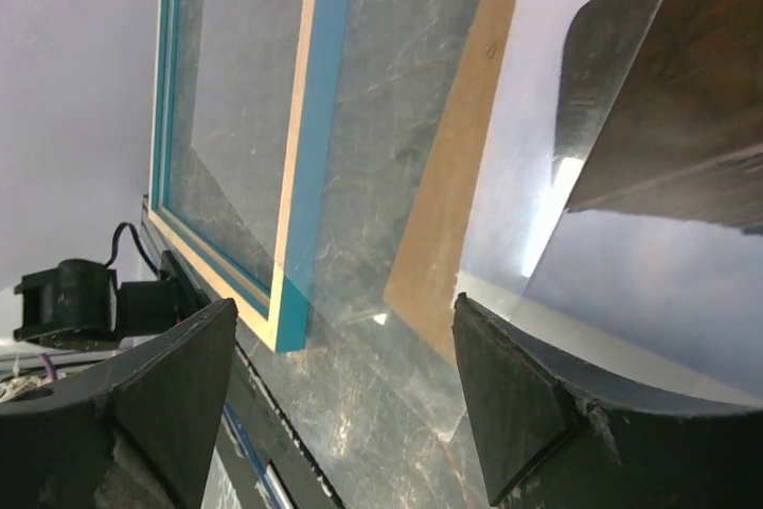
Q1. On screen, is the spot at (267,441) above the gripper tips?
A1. No.

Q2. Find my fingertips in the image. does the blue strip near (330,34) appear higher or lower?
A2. In the image, the blue strip near (330,34) appears higher than the fingertips.

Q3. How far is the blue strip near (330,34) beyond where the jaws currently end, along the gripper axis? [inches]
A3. Projected onto the approach axis, the distance from the fingertips to the blue strip near (330,34) comes to 6.7 inches.

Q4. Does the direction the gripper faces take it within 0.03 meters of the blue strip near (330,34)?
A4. yes

